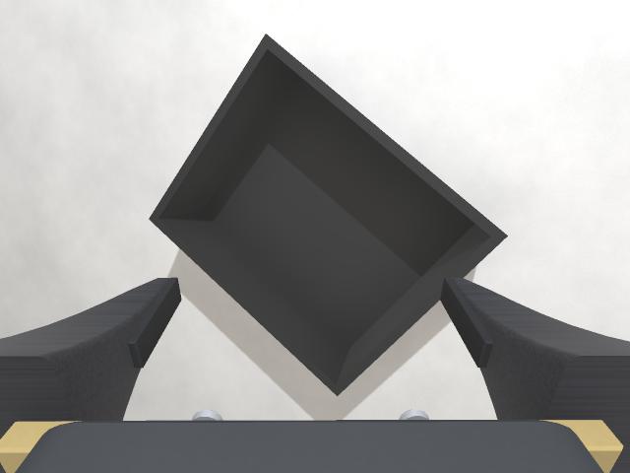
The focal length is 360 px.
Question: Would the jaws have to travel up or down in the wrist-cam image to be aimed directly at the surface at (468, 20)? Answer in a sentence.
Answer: As shown by the wrist cam, the gripper reaches the surface at (468, 20) in aim by moving up.

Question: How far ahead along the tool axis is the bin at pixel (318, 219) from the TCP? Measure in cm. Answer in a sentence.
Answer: The axial distance from the jaws to the bin at pixel (318, 219) is 14.4 centimetres.

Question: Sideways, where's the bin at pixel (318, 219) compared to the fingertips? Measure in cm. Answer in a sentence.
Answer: The lateral shift required before the jaws line up with the bin at pixel (318, 219) is 0.5 centimetres to the right.

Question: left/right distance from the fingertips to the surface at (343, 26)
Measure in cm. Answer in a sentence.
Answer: Measured left/right from the fingertips, the surface at (343, 26) sits 2.1 centimetres to the right.

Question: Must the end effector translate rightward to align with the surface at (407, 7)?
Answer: yep

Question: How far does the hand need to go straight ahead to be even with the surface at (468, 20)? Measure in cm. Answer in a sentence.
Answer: The forward offset of the surface at (468, 20) from the gripper's fingertips along the gripper's axis is 15.3 centimetres.

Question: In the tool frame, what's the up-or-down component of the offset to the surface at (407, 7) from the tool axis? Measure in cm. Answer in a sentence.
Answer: Relative to where the jaws point in the wrist view, the surface at (407, 7) is 9.8 centimetres up.

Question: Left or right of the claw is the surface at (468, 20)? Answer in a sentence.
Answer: Relative to the end effector, the surface at (468, 20) falls on the right.

